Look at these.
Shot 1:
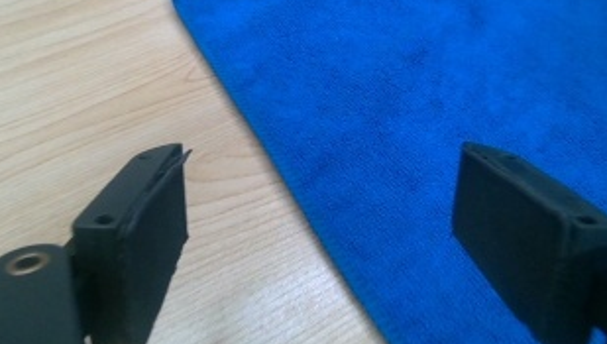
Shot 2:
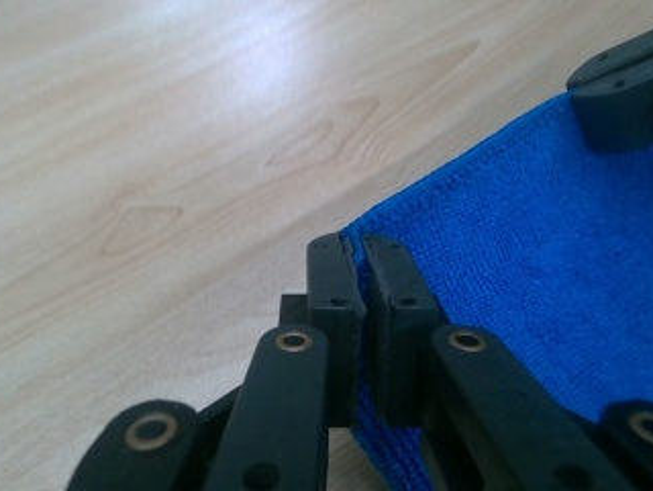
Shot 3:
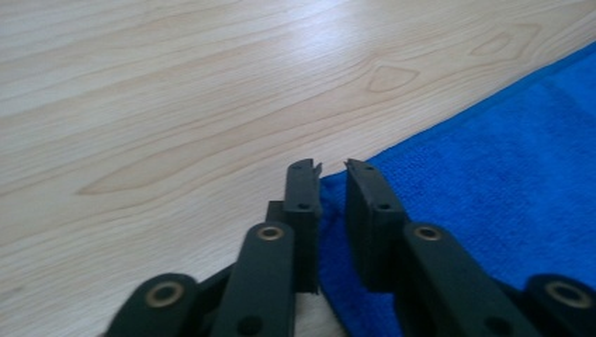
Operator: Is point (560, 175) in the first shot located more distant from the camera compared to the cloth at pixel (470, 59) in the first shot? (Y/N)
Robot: N
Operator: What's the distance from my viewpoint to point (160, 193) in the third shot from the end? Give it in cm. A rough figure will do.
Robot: The camera sees point (160, 193) in the third shot from the end at a depth of 8 centimeters.
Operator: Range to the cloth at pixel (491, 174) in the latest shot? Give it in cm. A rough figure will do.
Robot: The cloth at pixel (491, 174) in the latest shot has a depth from the camera of 11 centimeters.
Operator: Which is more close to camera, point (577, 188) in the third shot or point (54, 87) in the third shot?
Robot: Point (577, 188) in the third shot and point (54, 87) in the third shot differ in depth, and the closer of them is point (577, 188) in the third shot.
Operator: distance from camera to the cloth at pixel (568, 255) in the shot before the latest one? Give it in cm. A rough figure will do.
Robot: In camera coordinates, the cloth at pixel (568, 255) in the shot before the latest one has a depth of 15 centimeters.
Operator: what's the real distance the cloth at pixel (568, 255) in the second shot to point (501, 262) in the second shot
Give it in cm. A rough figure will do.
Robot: The actual distance between the cloth at pixel (568, 255) in the second shot and point (501, 262) in the second shot is close to 3 centimeters.
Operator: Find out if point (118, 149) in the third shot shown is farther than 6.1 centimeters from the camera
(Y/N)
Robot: Y
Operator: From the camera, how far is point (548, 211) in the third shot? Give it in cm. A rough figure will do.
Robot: Relative to the camera, point (548, 211) in the third shot sits at a depth of 10 centimeters.
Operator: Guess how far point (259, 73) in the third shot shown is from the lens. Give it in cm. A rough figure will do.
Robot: The distance from the camera to point (259, 73) in the third shot shown comes out to 14 centimeters.
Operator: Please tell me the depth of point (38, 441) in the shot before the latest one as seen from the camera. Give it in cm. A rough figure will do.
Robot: The z-distance from the camera to point (38, 441) in the shot before the latest one is 12 centimeters.
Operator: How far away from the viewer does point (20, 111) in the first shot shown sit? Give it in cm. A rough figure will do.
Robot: The distance from the camera to point (20, 111) in the first shot shown is 19 centimeters.
